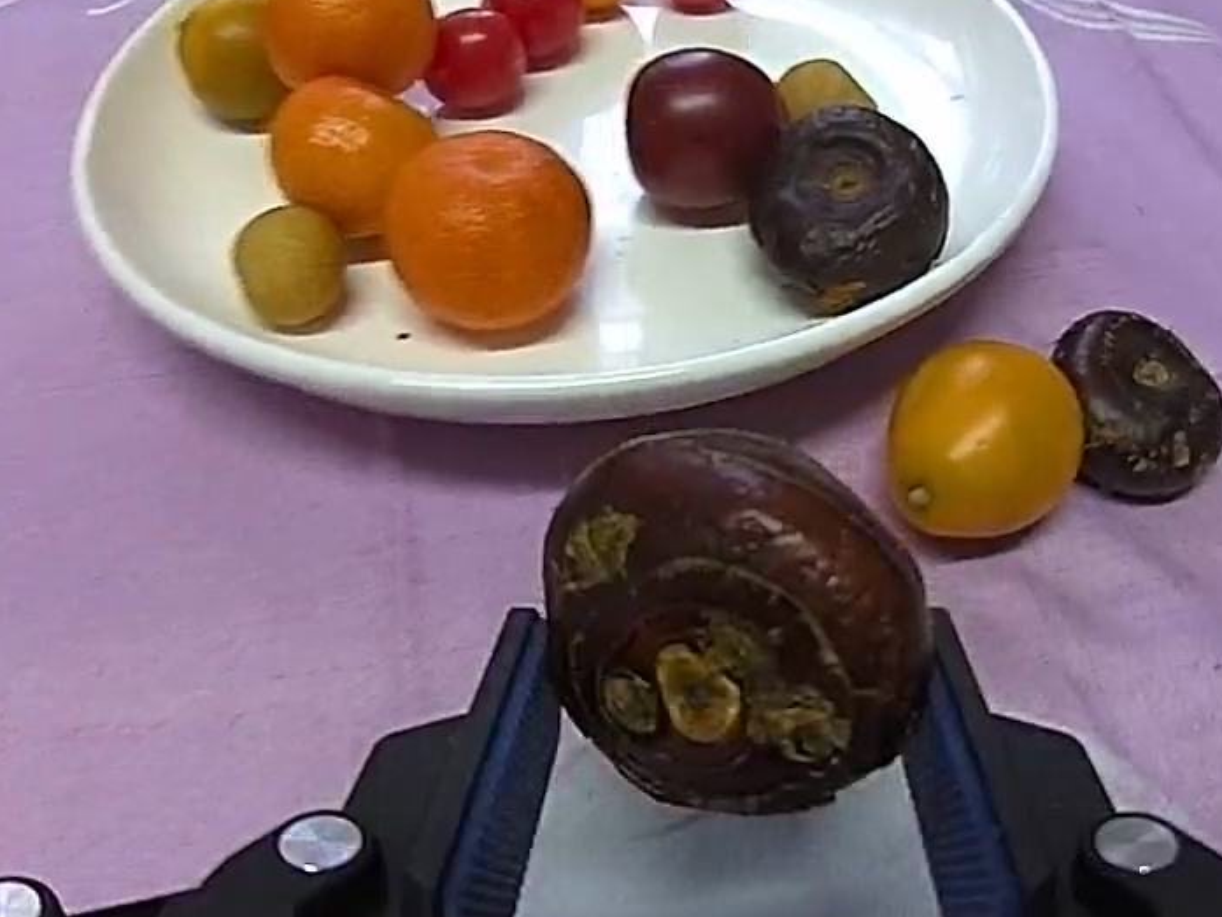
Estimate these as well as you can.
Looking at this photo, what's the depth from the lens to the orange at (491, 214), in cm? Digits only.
20.9
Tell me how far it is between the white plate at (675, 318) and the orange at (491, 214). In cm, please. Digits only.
4.9
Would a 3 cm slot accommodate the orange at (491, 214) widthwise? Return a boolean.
false
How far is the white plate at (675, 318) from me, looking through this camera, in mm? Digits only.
236
